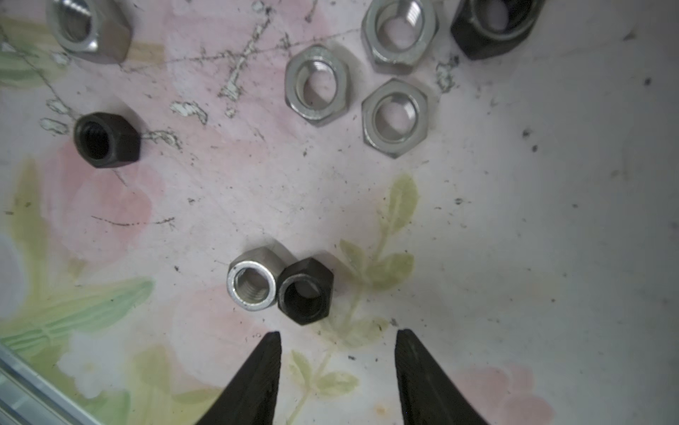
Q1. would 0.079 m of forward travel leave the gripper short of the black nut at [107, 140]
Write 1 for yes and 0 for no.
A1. 0

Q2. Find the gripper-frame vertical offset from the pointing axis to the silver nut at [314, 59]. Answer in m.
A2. up 0.095 m

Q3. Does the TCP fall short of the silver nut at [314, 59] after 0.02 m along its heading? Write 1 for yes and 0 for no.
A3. 1

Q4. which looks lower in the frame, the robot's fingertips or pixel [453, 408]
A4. pixel [453, 408]

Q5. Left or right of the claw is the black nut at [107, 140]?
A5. left

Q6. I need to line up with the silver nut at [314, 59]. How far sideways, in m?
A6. left 0.009 m

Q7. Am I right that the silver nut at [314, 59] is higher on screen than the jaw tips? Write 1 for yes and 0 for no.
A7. 1

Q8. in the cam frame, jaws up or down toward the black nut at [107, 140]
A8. up

